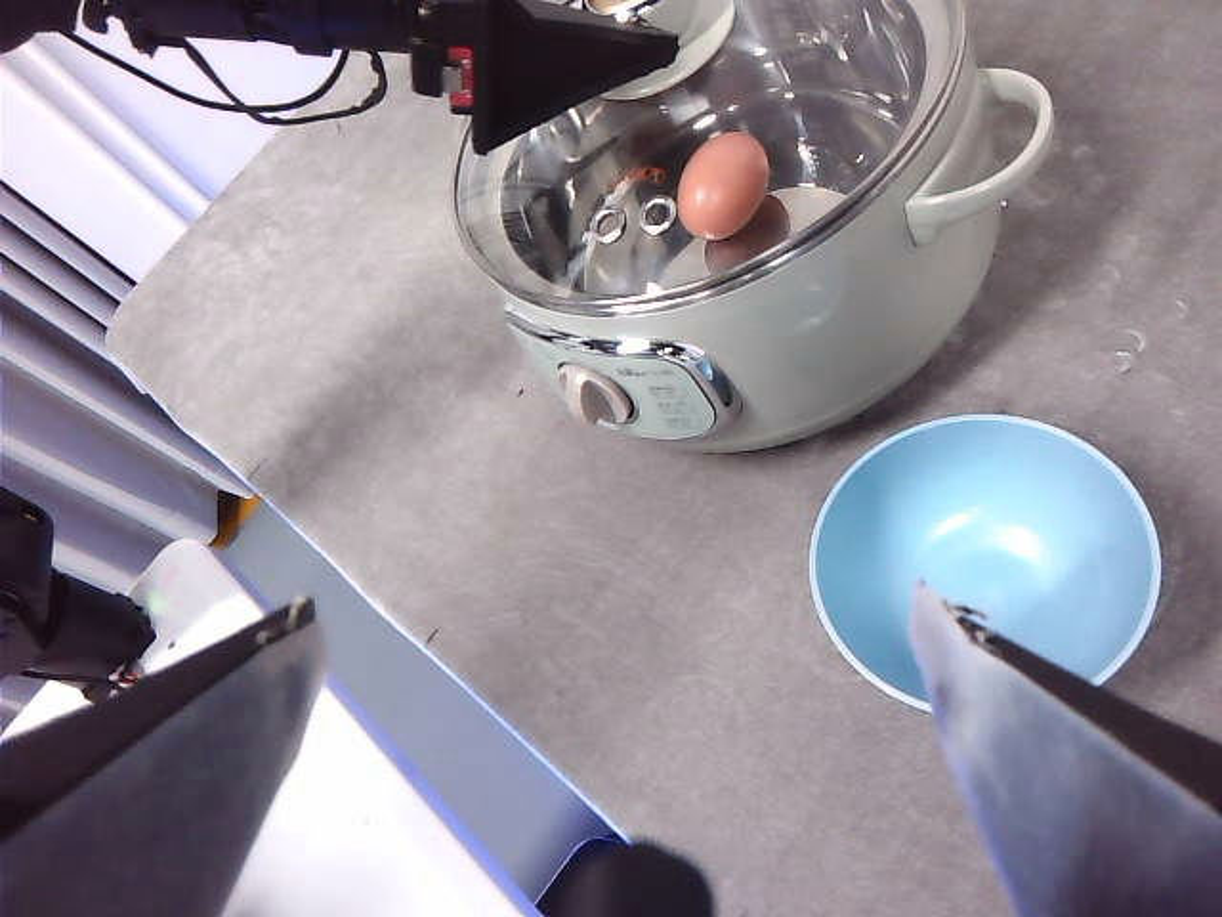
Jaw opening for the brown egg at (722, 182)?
Something like 4.1 cm.

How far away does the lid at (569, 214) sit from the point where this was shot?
About 47.3 cm from the camera.

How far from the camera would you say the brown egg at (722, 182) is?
Approximately 42.2 cm.

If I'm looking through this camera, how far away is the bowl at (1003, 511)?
That's 36.1 cm.

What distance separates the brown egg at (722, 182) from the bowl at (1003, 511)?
That's roughly 20.2 cm.

